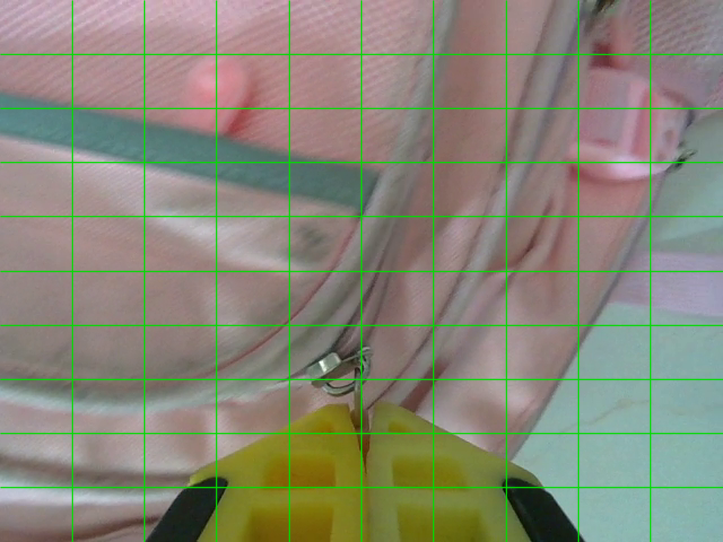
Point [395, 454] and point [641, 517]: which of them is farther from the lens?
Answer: point [641, 517]
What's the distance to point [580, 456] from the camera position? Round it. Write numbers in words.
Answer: eighteen centimetres
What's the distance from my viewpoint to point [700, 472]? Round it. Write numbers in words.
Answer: eighteen centimetres
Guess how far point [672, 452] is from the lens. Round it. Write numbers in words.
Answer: eighteen centimetres
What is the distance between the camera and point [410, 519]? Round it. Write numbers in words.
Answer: six centimetres
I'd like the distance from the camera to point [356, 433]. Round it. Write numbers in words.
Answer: eight centimetres
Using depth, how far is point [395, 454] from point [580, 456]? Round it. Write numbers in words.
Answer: fifteen centimetres
